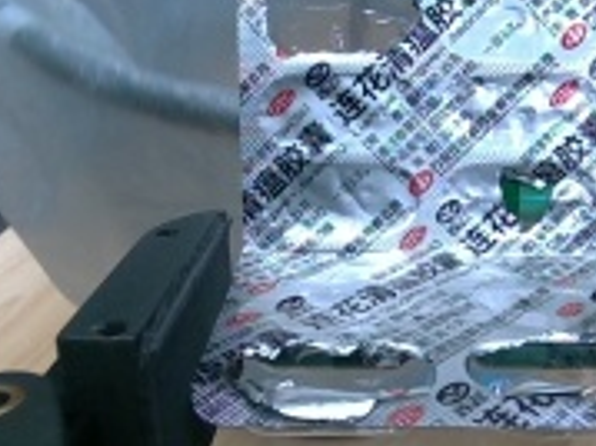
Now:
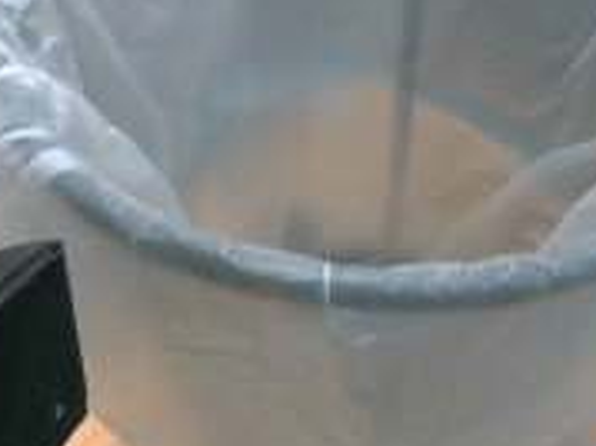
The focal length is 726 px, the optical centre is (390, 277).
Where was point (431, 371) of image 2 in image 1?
hidden
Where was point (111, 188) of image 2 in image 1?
[67, 41]
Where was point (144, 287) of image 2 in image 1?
[103, 136]
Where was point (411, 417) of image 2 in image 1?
hidden
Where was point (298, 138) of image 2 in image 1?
hidden
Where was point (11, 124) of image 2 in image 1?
out of view
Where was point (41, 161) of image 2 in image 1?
out of view
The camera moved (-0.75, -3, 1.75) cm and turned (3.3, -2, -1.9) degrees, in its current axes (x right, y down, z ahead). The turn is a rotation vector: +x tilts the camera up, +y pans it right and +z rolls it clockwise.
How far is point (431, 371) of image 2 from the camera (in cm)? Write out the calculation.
Match in image 1: hidden, so can't triangulate
Estimated depth ~ 17.2 cm
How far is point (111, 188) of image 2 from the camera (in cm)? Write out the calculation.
Match in image 1: (67, 41)
Lens distortion: small
Corrected for the turn = (67, 41) rotated by (-3.3, 2, 1.9) degrees = (109, 80)
Shift in y = 80 - 188 = -108 px
Pixels from centre = 80 - 277 = -197 px
Depth = (focal length * move down - pixels from centre * move ahead) / shift = (726 * (-3) - (-197) * 1.75) / (-108) = (-2178 - (-344.75)) / (-108) = -1833.25 / (-108) = 17.0 cm
